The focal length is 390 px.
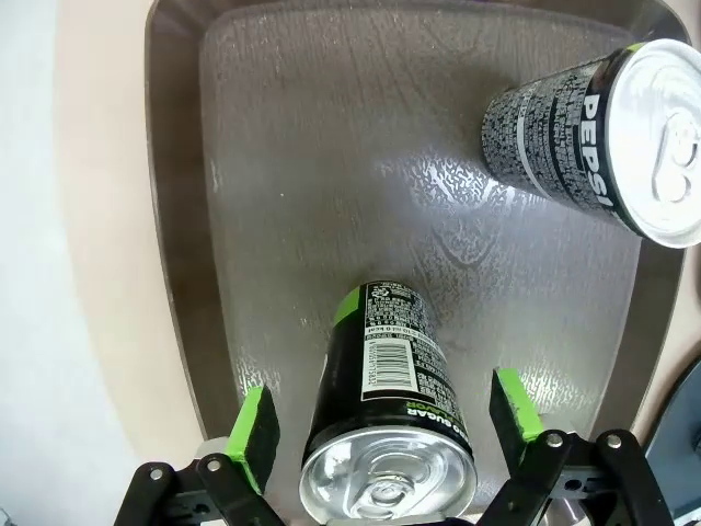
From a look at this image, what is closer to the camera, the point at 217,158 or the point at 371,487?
the point at 371,487

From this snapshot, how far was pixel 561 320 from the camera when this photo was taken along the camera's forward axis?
0.700 ft

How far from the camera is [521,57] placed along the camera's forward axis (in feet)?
0.533

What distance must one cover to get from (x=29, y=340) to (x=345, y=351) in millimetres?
270

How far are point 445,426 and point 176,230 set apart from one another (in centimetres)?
15.4

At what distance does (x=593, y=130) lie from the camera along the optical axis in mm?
74

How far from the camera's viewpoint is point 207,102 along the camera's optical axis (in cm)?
17.4

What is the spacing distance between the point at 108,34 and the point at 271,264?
165 mm

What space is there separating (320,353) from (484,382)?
0.334 feet

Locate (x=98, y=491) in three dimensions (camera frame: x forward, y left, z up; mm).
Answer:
(296, 260, -209)

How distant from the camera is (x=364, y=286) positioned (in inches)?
7.74

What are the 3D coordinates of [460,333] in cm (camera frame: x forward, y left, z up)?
(21.7, -5.8, -2.9)

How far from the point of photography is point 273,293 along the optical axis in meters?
0.210

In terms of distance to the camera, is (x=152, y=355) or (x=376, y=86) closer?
(x=376, y=86)

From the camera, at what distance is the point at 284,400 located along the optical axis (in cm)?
23.6

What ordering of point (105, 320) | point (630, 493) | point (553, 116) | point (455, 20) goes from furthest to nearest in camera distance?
point (105, 320), point (455, 20), point (553, 116), point (630, 493)

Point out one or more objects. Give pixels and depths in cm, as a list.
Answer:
- dark can (382, 372): 12.0 cm

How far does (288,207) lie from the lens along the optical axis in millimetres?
193
